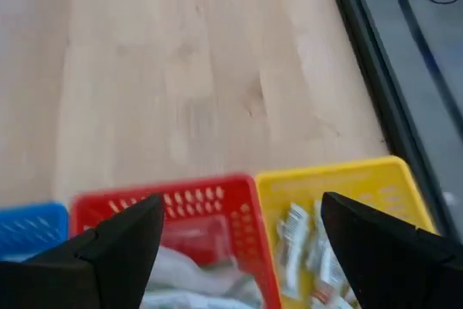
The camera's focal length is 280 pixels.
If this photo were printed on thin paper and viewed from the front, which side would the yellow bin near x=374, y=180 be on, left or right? right
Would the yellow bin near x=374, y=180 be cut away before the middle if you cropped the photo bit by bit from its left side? no
